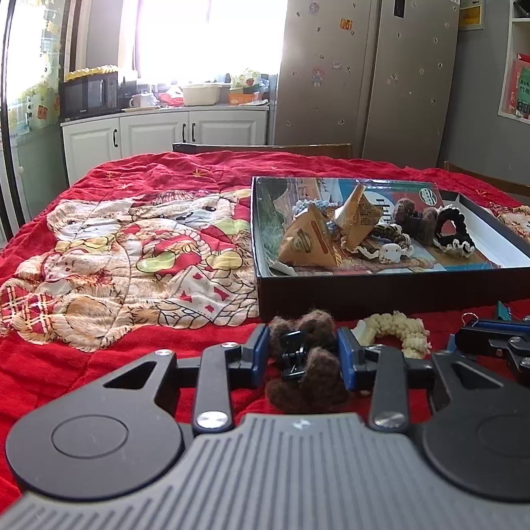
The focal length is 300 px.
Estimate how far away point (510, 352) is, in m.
0.14
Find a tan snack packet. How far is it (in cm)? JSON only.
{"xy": [306, 244], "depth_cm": 25.3}
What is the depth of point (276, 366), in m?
0.14
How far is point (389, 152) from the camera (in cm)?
144.5
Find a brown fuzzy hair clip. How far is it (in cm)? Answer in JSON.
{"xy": [320, 391], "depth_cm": 12.9}
